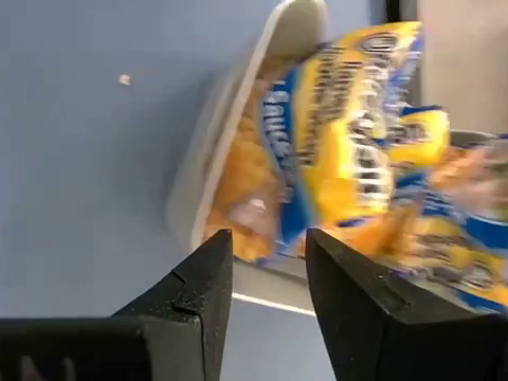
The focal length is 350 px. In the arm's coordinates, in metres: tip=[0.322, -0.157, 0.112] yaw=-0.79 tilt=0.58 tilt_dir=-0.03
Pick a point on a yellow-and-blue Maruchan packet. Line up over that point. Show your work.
Yellow-and-blue Maruchan packet: at (323, 116)
Going straight down, the gripper lands at: (179, 224)
Gap right in the image: about 0.033 m
Gap up in the image: about 0.049 m
Image right, in the arm's axes = (cos(yaw), sin(yaw)) = (cos(-0.79), sin(-0.79)) = (0.704, -0.710)
Image up, in the arm's axes = (-sin(yaw), cos(yaw)) = (0.710, 0.704)
Move = gap right * image right + gap up * image up = 0.033 * (0.704, -0.710) + 0.049 * (0.710, 0.704) = (0.058, 0.011) m
New position = tip + move = (0.322, -0.157) + (0.058, 0.011) = (0.380, -0.146) m
Length of the move = sqrt(0.058^2 + 0.011^2) = 0.059 m
Lined up already (within 0.02 m)? 0.059 >= 0.02, so no
